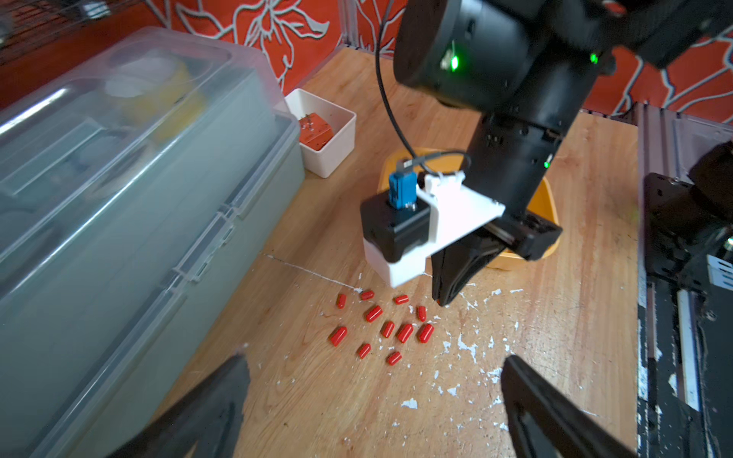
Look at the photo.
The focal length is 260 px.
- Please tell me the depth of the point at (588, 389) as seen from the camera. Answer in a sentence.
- Its depth is about 30.1 cm.
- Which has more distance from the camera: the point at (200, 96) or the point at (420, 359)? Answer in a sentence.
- It's the point at (420, 359).
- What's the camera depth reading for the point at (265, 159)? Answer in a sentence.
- I'd say 33.5 cm.
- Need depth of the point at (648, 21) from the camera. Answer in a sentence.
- It's about 12.5 cm away.
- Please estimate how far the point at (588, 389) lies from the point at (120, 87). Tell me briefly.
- 60.2 cm
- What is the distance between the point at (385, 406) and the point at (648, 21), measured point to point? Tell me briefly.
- 36.1 cm
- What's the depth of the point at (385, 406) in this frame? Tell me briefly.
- Somewhere near 29.8 cm.
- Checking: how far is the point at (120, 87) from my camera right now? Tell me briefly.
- 26.3 cm from the camera.
